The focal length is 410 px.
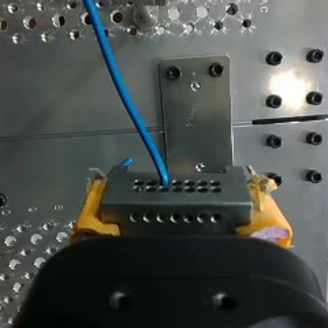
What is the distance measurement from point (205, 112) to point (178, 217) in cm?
18.9

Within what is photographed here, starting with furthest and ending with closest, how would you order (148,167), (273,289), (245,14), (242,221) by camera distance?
1. (148,167)
2. (245,14)
3. (242,221)
4. (273,289)

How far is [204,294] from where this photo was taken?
74mm

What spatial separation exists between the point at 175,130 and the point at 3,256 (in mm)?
170

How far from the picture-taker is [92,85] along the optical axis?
0.299 m

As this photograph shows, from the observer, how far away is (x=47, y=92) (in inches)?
11.82

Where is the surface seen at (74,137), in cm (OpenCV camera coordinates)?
(-6.7, -2.0, 30.8)

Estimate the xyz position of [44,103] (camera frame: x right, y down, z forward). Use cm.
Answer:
(-8.7, -4.4, 30.2)

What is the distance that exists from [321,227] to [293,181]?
4.7 cm

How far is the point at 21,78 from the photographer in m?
0.298

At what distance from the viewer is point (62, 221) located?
32.3 centimetres

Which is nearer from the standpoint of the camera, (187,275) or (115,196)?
(187,275)

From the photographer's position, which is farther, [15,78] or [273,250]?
[15,78]

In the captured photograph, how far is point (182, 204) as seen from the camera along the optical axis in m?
0.118

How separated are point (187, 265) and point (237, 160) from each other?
9.40 inches

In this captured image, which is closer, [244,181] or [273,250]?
[273,250]

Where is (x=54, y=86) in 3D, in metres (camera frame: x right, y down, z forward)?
(-0.079, -0.056, 0.299)

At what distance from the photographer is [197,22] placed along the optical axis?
290mm

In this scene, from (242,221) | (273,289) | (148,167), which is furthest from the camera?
(148,167)

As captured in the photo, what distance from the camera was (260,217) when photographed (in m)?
0.119

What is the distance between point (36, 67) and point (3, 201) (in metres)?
0.104

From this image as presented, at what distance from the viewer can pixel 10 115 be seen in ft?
0.997
